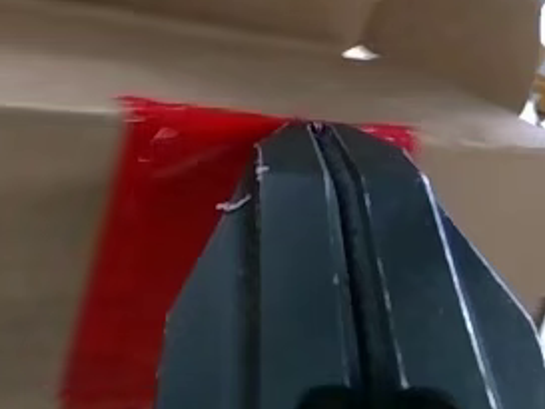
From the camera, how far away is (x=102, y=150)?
9.5 cm

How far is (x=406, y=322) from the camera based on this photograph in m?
0.064

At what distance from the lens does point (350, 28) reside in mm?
212

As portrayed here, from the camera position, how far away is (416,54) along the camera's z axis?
0.697 ft

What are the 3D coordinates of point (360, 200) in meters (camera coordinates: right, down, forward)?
(0.008, 0.000, 0.075)

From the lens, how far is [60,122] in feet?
0.296

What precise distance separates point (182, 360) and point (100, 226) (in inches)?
1.63

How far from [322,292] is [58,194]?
0.043 m

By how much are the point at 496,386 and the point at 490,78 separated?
15.1 cm

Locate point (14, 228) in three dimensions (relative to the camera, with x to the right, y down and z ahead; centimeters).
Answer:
(-3.1, 0.3, 9.6)

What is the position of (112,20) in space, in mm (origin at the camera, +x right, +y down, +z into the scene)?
(-33, -37, 157)

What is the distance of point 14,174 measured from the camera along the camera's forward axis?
0.092m

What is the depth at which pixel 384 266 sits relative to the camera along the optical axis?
0.067 meters

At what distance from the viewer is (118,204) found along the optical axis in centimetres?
10.0

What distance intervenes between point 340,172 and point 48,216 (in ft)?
0.126

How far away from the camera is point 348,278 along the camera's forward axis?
68 millimetres

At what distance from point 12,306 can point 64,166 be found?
0.82 inches

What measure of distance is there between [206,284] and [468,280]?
0.022 meters
